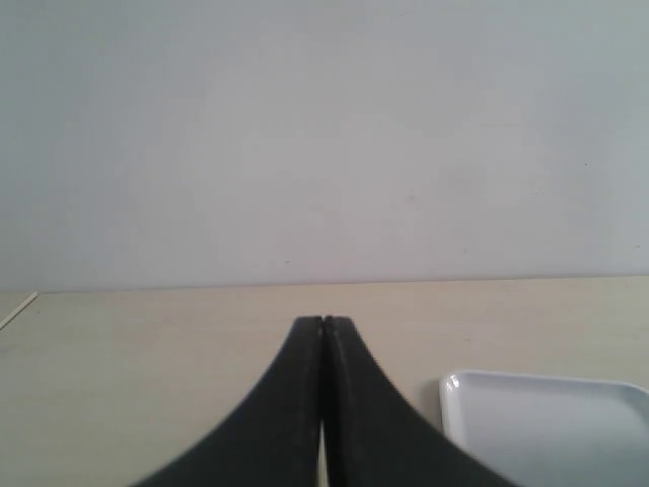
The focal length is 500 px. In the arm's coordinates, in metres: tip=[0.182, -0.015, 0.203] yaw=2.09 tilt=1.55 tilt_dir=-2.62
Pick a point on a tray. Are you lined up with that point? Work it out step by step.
Tray: pixel (548, 426)
Going straight down, the gripper lands: below the picture
Error right in the picture ≈ 0.185 m
Error up in the picture ≈ 0.241 m
Picture right, in the arm's axes = (cos(yaw), sin(yaw)) = (cos(2.09), sin(2.09)) = (-0.496, 0.868)
Picture up, in the arm's axes = (-sin(yaw), cos(yaw)) = (-0.868, -0.496)
Move = error right × picture right + error up × picture up = 0.185 × (-0.496, 0.868) + 0.241 × (-0.868, -0.496) = (-0.301, 0.041) m
Target = tip + move = (0.182, -0.015) + (-0.301, 0.041) = (-0.119, 0.026) m
Distance to move = √((-0.301)² + 0.041²) = 0.304 m
Lined up (within 0.02 m)? 0.304 ≥ 0.02, so no
